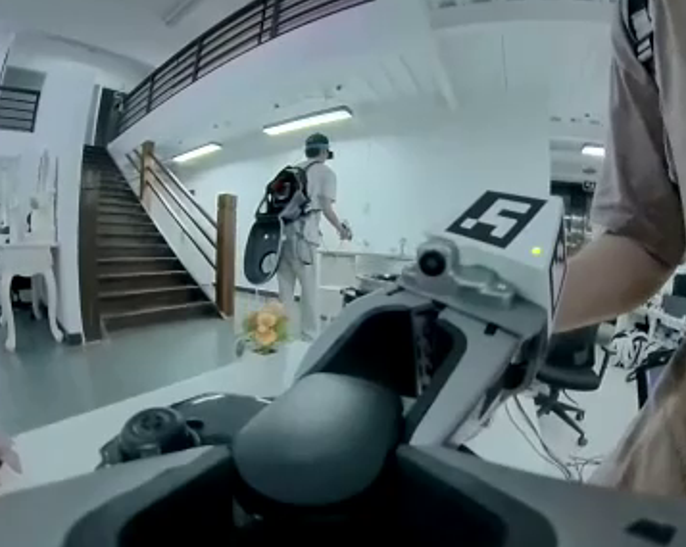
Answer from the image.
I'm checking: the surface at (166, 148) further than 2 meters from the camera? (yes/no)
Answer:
Yes.
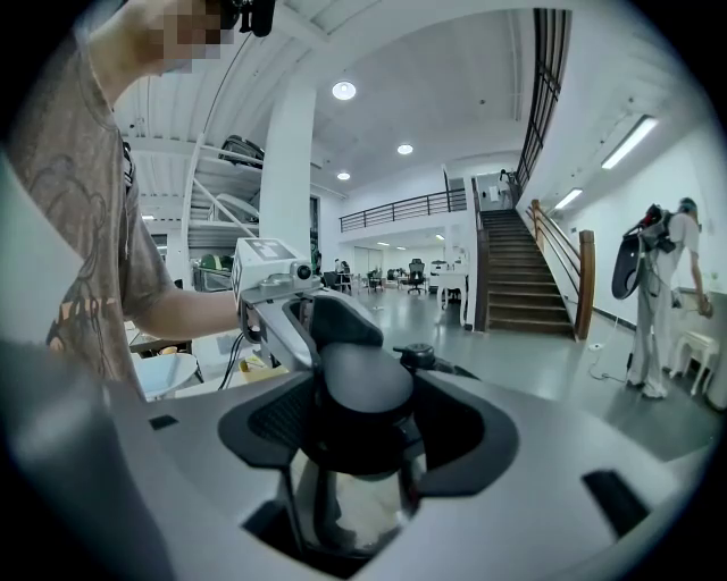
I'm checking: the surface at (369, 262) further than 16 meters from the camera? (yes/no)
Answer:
No.
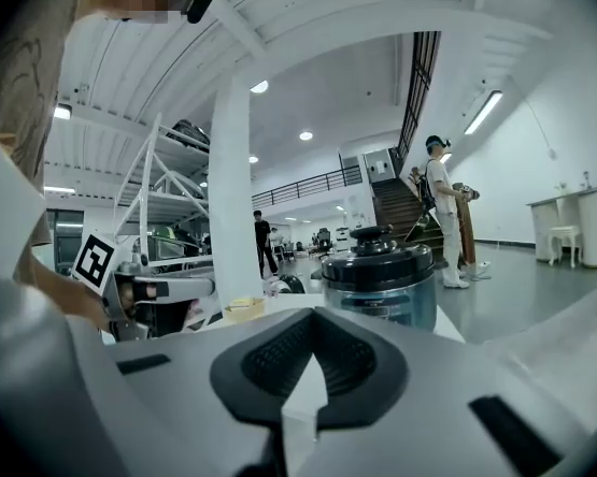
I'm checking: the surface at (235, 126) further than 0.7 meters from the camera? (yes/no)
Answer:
Yes.
